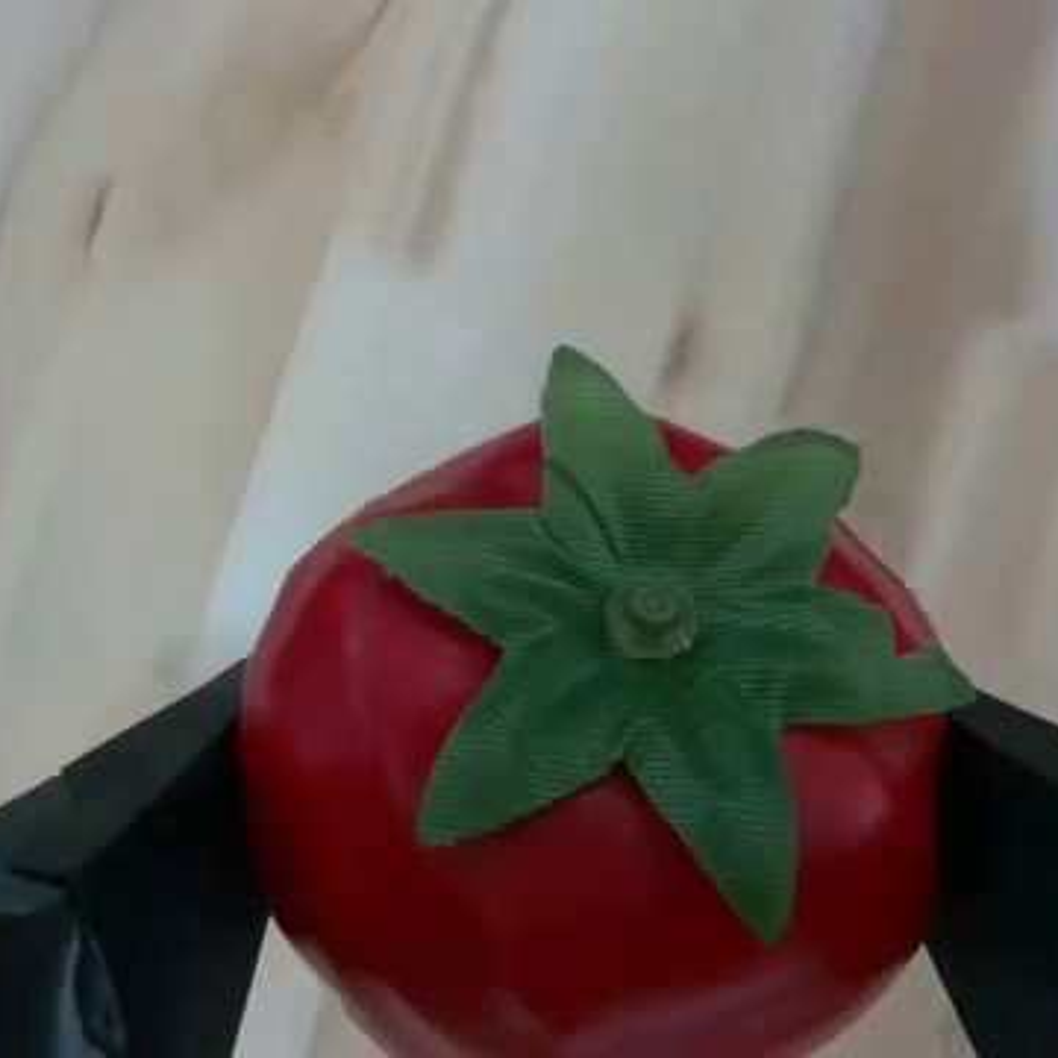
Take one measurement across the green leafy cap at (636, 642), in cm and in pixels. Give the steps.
Real size ≈ 4.1 cm
Opposite edges: (361, 551), (874, 722)
Apparent size = sqrt((874 - 361)^2 + (722 - 551)^2) = 541 px
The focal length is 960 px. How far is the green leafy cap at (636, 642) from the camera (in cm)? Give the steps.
Depth = focal length * real size / apparent size = 960 * 4.1 / 541 = 7.3 cm
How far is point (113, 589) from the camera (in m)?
0.178
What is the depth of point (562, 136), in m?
0.189
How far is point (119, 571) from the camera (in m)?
0.178
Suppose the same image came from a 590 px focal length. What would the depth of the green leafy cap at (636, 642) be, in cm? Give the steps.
Depth = focal length * real size / apparent size = 590 * 4.1 / 541 = 4.5 cm
